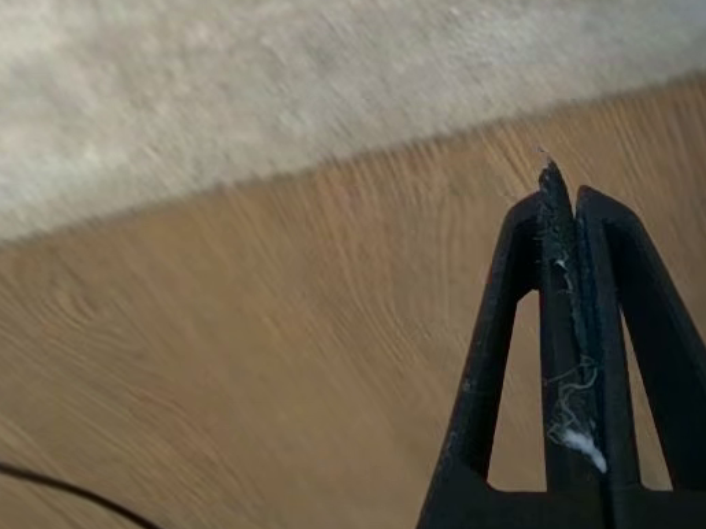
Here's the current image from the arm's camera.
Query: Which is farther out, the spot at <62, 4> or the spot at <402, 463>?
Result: The spot at <402, 463> is the more distant one.
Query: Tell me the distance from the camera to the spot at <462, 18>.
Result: That's 40 centimetres.
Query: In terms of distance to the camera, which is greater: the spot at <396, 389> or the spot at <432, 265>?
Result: I'd go with the spot at <396, 389>.
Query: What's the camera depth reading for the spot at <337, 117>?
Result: 44 centimetres from the camera.
